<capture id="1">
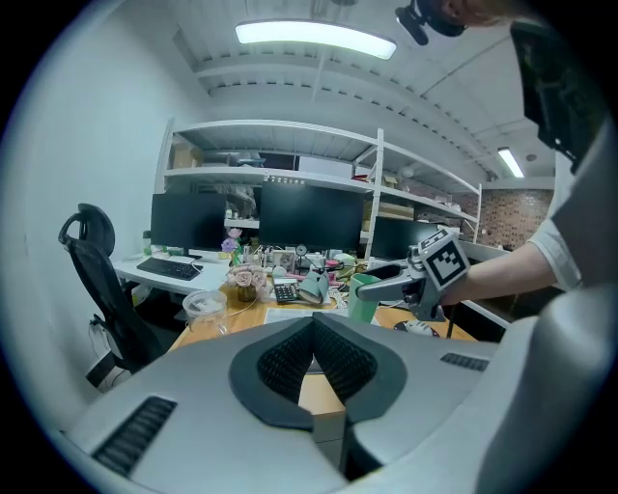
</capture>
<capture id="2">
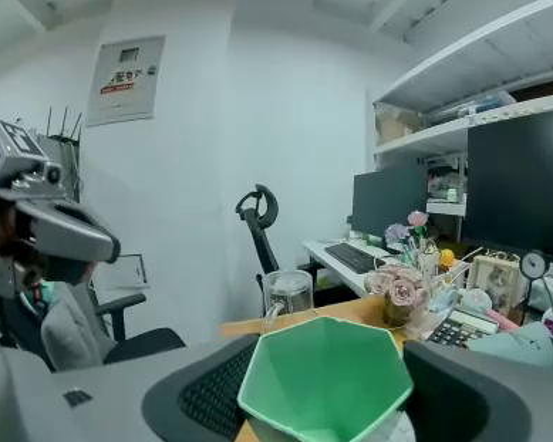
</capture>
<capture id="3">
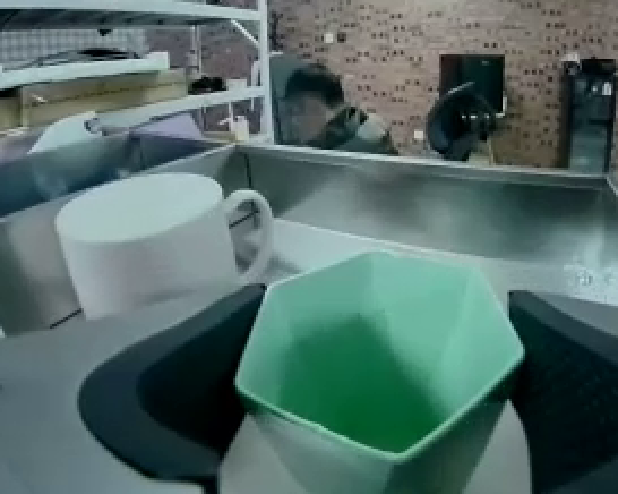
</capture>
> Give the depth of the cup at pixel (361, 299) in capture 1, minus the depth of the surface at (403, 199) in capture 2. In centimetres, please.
-62.3 cm.
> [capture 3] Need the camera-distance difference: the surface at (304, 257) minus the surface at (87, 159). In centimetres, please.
Roughly -11.9 cm.
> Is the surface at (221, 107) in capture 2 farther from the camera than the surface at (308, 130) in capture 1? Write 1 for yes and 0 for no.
1
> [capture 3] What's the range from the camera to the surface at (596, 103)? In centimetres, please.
Roughly 186.1 cm.
